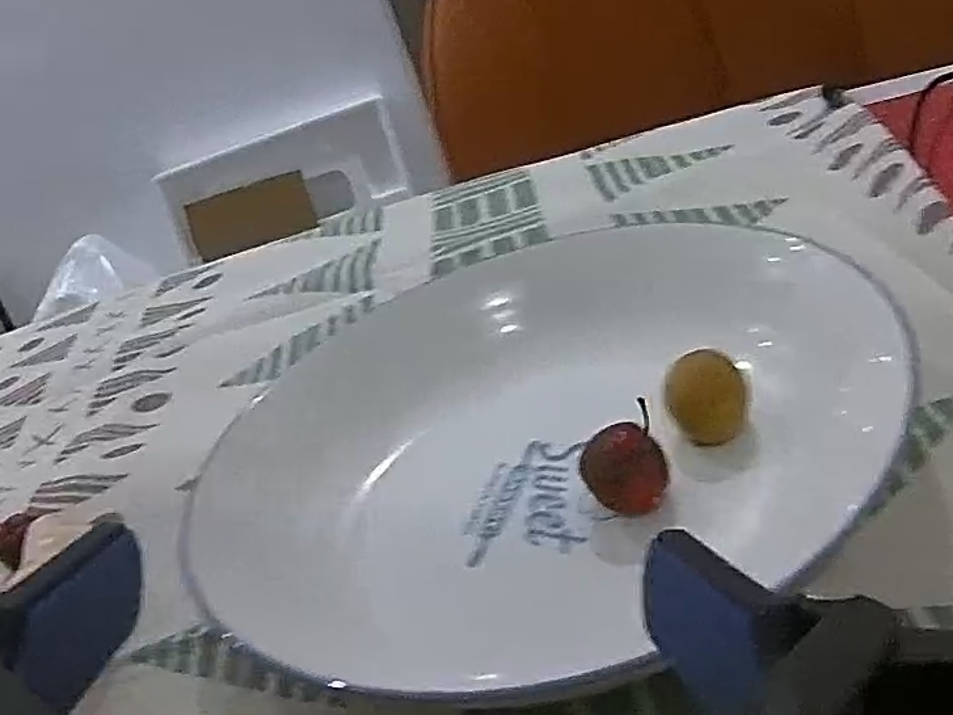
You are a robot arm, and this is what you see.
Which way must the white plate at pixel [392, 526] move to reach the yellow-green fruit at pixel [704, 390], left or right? Right
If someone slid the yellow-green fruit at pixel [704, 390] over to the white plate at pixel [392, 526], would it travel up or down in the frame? Down
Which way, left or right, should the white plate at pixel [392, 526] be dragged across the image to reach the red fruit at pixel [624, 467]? Right
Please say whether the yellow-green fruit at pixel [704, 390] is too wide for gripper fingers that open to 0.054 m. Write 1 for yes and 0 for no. 0
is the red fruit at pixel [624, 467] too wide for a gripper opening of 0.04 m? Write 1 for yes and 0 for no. 0
